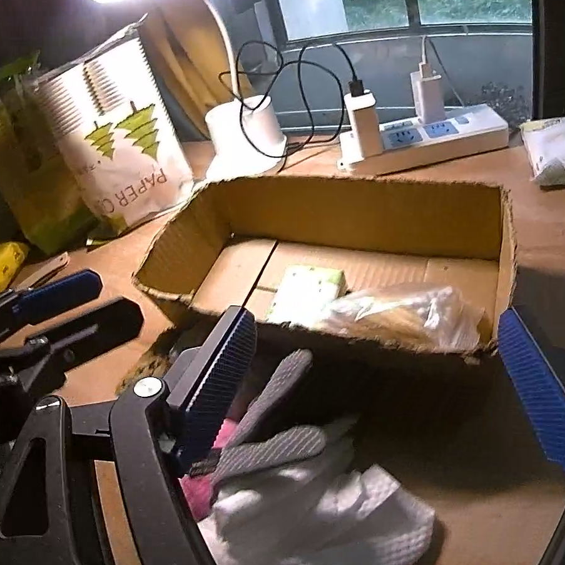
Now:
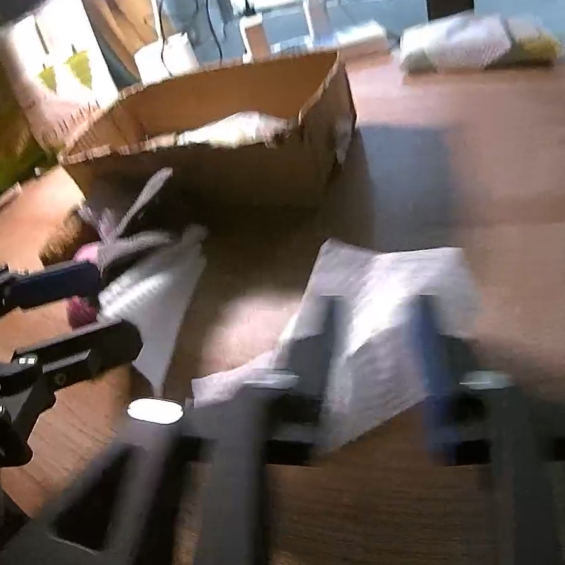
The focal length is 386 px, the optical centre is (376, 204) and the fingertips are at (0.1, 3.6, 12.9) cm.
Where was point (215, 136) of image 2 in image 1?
[382, 327]
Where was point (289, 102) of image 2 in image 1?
[437, 248]
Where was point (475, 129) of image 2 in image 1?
out of view
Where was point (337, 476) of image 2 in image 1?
out of view
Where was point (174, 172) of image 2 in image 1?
[313, 357]
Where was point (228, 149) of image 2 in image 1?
[406, 352]
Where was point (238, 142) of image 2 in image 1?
[421, 345]
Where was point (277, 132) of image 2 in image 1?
[480, 346]
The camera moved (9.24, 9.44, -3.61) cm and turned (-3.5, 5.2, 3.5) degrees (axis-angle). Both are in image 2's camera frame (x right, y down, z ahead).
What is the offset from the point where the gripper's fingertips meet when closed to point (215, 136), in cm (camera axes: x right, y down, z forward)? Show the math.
Match in image 1: (382, 327)
Lens distortion: significant, but it mostly cancels in the depth
Without the rotation = (382, 327) rotated by (3.5, -5.2, -3.5) degrees = (354, 302)
Shift in y = 302 - 136 = 166 px
Pixels from centre = 302 - 204 = 98 px
Depth = (focal length * move down - pixels from centre * move ahead) / shift = (386 * 9.44 - 98 * (-3.61)) / 166 = (3643.84 - (-353.78)) / 166 = 3997.62 / 166 = 24.1 cm
Right of the camera ~ -10.8 cm
Down from the camera ~ -4.5 cm
From the fingertips = (right, down, depth) - fingertips = (-10.8, -4.5, 24.1) - (0.1, 3.6, 12.9) = (-10.9, -8.1, 11.2) cm
Would the fingertips close on that exact spot? no
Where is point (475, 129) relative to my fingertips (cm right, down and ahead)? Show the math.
Match in image 1: out of view, so can't triangulate
Estimated depth ~ 30.1 cm
Right of the camera ~ 8.0 cm
Down from the camera ~ -6.1 cm
From the fingertips = (right, down, depth) - fingertips = (8.0, -6.1, 30.1) - (0.1, 3.6, 12.9) = (7.9, -9.7, 17.2) cm
Would the fingertips close on that exact spot? no
